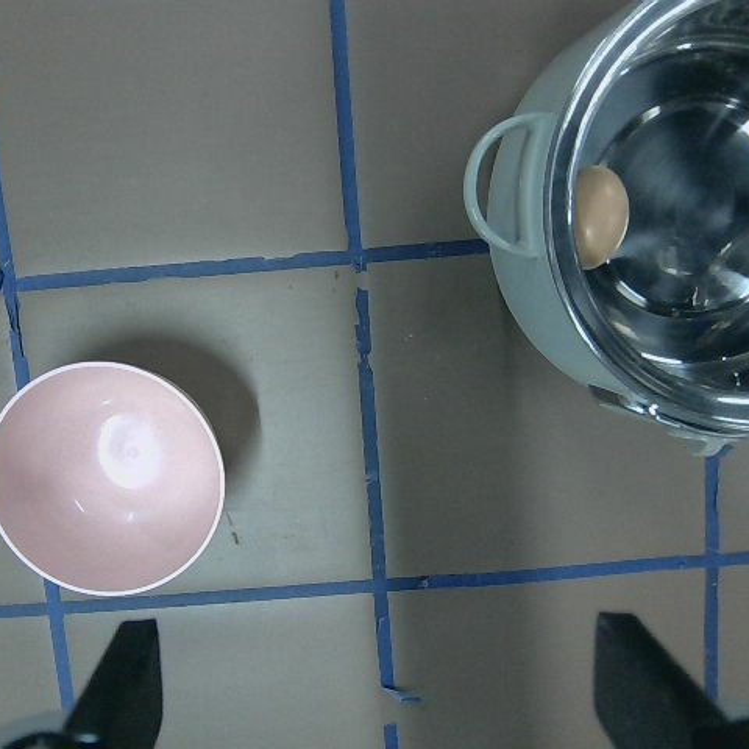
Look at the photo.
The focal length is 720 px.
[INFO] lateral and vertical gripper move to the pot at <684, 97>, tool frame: 20.8 centimeters to the right and 19.5 centimeters up
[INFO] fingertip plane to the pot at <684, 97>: 30.4 centimeters
